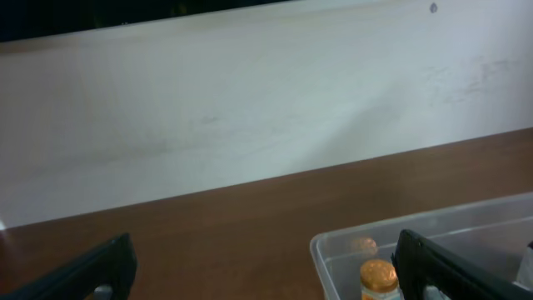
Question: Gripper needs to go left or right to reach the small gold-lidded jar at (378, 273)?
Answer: For the small gold-lidded jar at (378, 273), it's right.

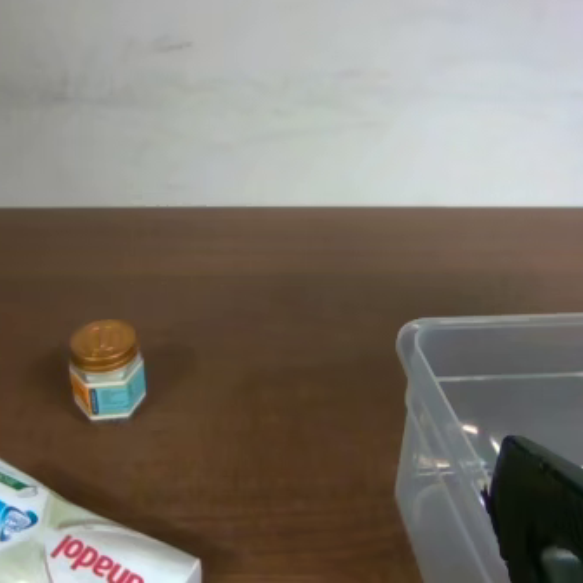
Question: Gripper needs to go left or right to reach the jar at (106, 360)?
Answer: For the jar at (106, 360), it's left.

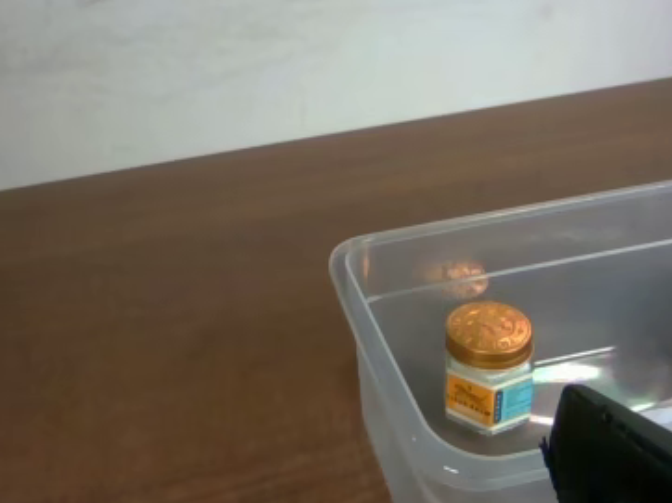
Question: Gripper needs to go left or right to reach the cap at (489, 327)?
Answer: For the cap at (489, 327), it's right.

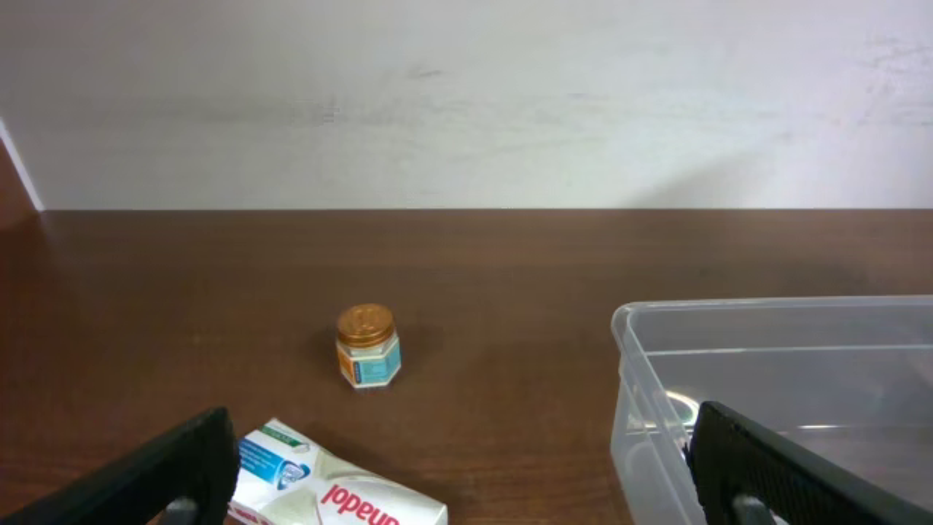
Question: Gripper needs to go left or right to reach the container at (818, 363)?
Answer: For the container at (818, 363), it's right.

